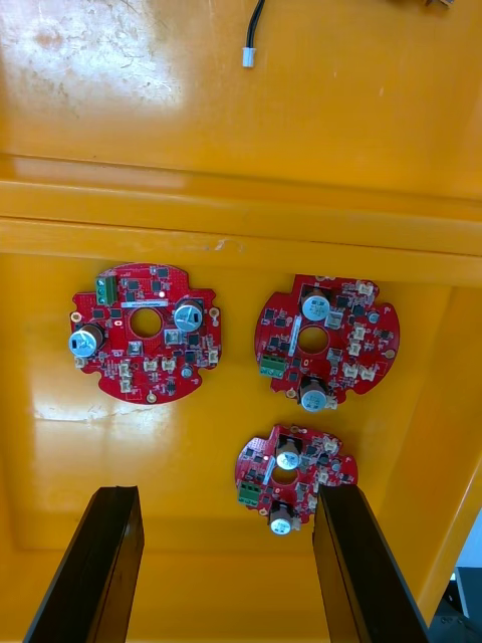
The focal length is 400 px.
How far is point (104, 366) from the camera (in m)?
0.248
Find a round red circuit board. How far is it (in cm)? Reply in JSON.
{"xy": [171, 363], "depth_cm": 24.8}
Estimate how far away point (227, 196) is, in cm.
16.9
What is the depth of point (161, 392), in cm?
25.4
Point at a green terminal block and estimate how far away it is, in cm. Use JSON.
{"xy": [105, 291], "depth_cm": 23.0}
